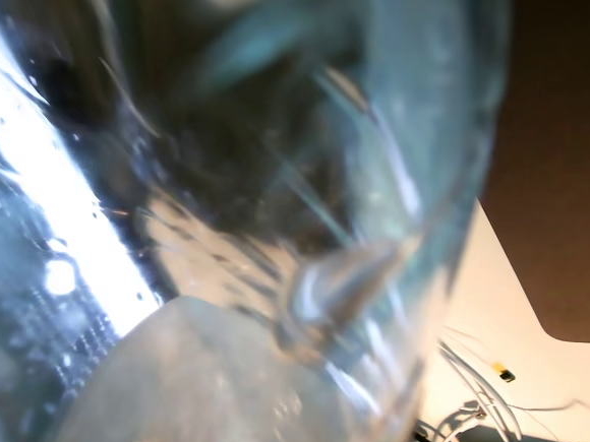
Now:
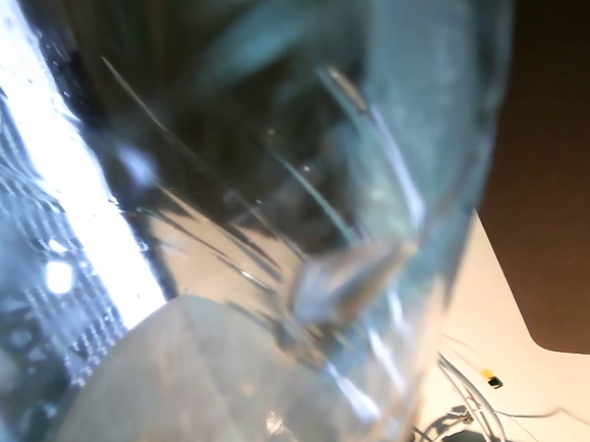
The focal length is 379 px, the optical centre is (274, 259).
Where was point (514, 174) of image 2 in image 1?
[516, 160]
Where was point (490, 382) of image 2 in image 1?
[502, 376]
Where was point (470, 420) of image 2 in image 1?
[483, 415]
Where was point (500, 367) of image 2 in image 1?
[511, 360]
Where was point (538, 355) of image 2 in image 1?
[550, 346]
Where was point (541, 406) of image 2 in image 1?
[556, 399]
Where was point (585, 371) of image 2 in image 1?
out of view
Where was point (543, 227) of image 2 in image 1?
[549, 213]
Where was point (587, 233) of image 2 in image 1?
out of view
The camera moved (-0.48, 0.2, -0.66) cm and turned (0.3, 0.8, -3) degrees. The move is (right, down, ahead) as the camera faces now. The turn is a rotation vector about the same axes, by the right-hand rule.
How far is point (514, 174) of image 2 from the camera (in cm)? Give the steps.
Same point in image 1: (516, 160)
Lens distortion: small
Corrected for the turn = (516, 160) rotated by (-0.3, -0.8, 3) degrees = (513, 176)
Parallax in y = 176 - 174 = 2 px, too small to triangulate
Depth ≈ 19.3 cm
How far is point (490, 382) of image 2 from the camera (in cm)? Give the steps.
Same point in image 1: (502, 376)
Lens distortion: small
Corrected for the turn = (502, 376) rotated by (-0.3, -0.8, 3) degrees = (489, 389)
Parallax in y = 389 - 382 = 7 px, too small to triangulate
Depth ≈ 26.4 cm
